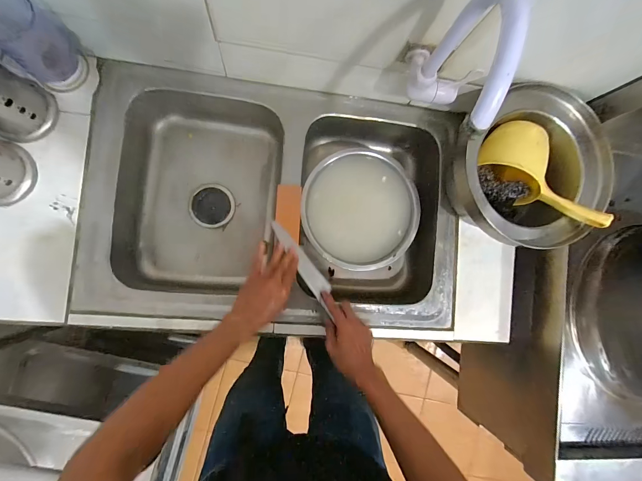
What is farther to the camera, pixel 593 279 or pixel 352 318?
pixel 593 279

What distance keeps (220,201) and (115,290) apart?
0.947ft

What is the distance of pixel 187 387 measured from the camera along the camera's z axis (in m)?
0.428

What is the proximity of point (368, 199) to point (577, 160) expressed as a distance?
415 millimetres

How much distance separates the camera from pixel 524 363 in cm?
72.1

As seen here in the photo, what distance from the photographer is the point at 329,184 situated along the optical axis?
28.27 inches

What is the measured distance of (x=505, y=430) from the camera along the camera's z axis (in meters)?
0.757

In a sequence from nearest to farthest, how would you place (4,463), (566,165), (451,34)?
(451,34) < (4,463) < (566,165)

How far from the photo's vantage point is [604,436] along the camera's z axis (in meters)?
0.721

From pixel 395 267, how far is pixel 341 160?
0.316 metres

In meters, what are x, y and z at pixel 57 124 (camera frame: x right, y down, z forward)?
(-0.495, -0.217, 0.585)

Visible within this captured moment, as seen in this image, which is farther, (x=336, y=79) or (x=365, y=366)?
(x=336, y=79)

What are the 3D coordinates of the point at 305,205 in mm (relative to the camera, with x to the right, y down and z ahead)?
(-35, -79, 702)

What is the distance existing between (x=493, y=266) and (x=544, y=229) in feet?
0.476

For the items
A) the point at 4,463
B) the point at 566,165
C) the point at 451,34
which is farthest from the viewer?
the point at 566,165

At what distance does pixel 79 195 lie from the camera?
589mm

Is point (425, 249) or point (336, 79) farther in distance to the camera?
point (425, 249)

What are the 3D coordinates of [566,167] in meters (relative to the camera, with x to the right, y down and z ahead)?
(0.499, -0.149, 0.635)

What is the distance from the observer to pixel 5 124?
1.661 feet

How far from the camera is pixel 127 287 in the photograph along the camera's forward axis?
603mm

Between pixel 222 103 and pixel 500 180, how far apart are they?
2.131ft

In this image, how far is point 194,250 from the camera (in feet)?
2.432

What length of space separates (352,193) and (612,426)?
807 mm
